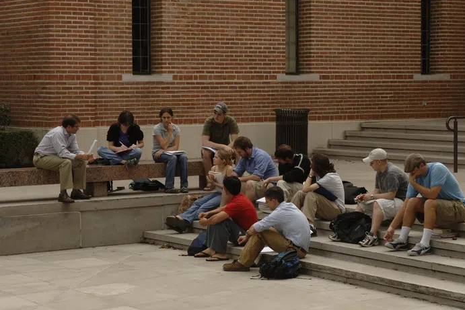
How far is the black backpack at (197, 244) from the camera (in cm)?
1329.7
